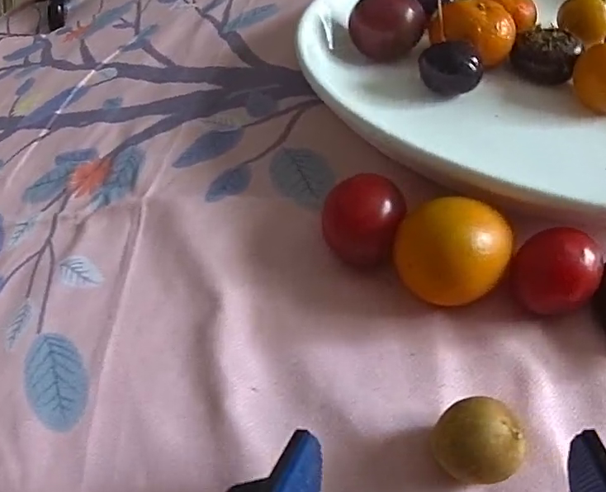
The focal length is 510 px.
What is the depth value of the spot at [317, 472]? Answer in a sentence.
The camera is separated from the spot at [317, 472] by 115 millimetres.
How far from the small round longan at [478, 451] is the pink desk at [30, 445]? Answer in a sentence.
As the crow flies, the pink desk at [30, 445] to the small round longan at [478, 451] is 148 millimetres.
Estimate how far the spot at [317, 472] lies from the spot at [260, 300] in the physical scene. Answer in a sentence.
A string stretched from the spot at [260, 300] to the spot at [317, 472] would measure 72 millimetres.
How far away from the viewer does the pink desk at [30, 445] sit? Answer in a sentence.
The picture puts the pink desk at [30, 445] at a depth of 151 millimetres.
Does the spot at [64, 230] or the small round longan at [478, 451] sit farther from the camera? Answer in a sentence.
In this photo, of the spot at [64, 230] and the small round longan at [478, 451], the more distant one is the spot at [64, 230].
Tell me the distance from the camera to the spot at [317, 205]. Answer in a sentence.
The distance between the lens and the spot at [317, 205] is 203 millimetres.
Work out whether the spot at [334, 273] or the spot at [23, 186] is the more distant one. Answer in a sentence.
Between the spot at [23, 186] and the spot at [334, 273], the one that lies farther from the camera is the spot at [23, 186].
